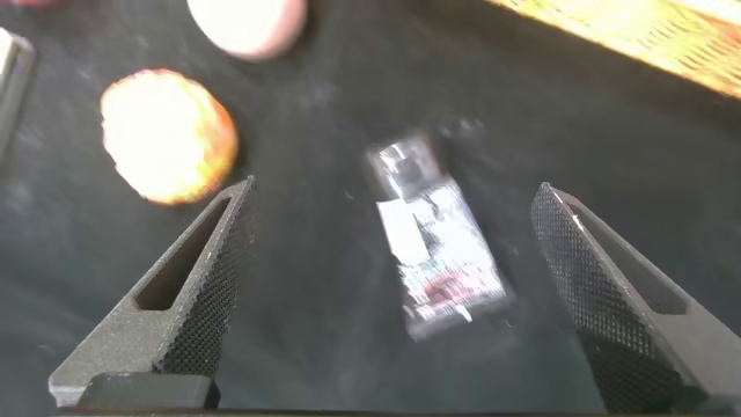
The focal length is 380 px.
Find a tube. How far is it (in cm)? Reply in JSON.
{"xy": [440, 250], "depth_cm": 22.6}
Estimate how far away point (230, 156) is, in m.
0.253
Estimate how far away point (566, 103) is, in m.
0.242
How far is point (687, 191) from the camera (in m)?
0.239
